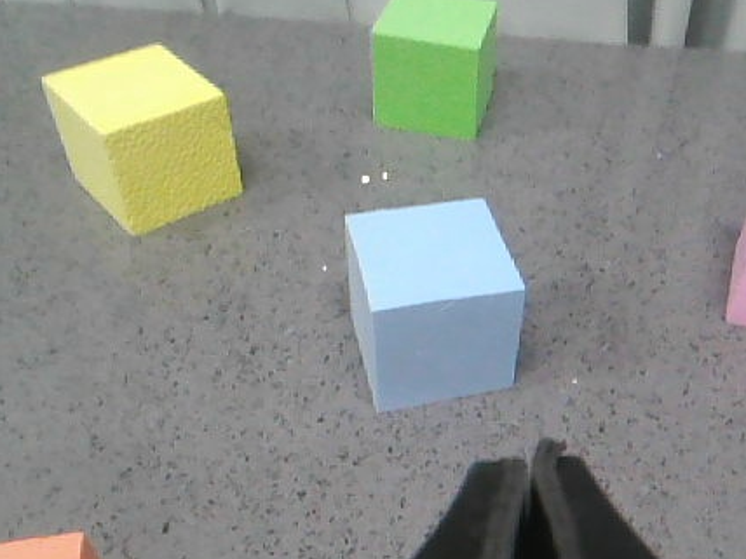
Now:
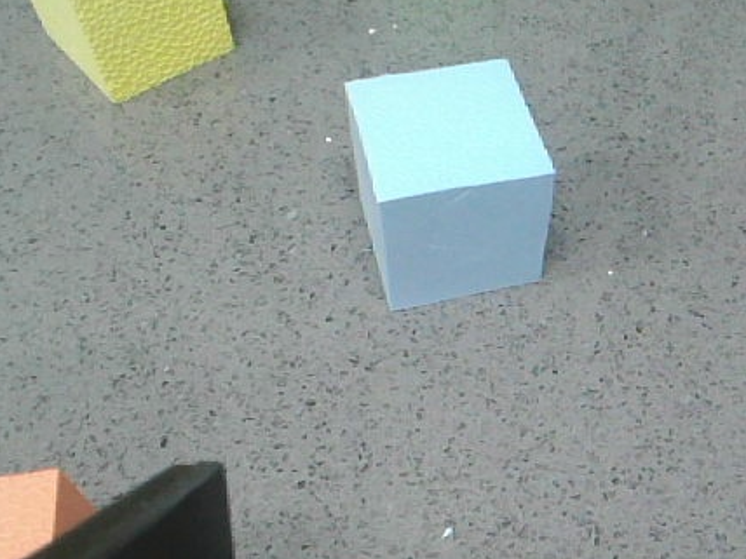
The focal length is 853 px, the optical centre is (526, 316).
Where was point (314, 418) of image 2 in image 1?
[305, 507]
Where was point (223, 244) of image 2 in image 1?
[227, 355]
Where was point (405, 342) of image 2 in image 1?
[389, 439]
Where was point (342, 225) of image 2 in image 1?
[335, 339]
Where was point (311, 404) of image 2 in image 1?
[302, 494]
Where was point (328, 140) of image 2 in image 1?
[324, 268]
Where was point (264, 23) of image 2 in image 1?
[269, 172]
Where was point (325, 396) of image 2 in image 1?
[315, 487]
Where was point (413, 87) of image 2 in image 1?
[404, 218]
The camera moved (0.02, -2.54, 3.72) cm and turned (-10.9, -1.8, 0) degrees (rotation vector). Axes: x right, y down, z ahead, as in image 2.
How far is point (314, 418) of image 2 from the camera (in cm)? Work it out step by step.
Same point in image 1: (305, 507)
Lens distortion: small
With the camera's turn undone = (305, 507) rotated by (10.9, 1.8, 0) degrees = (338, 341)
Disparity in y = 341 - 418 = -77 px
Pixels from centre = 341 - 316 = 25 px
Depth = (focal length * move down - pixels from centre * move ahead) / disparity = (853 * (-2.54) - 25 * 3.72) / (-77) = (-2166.62 - 93) / (-77) = -2259.62 / (-77) = 29.3 cm
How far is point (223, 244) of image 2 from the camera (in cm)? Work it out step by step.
Same point in image 1: (227, 355)
Lens distortion: small
With the camera's turn undone = (227, 355) rotated by (10.9, 1.8, 0) degrees = (254, 192)
Disparity in y = 192 - 244 = -52 px
Pixels from centre = 192 - 316 = -124 px
Depth = (focal length * move down - pixels from centre * move ahead) / disparity = (853 * (-2.54) - (-124) * 3.72) / (-52) = (-2166.62 - (-461.28)) / (-52) = -1705.34 / (-52) = 32.8 cm
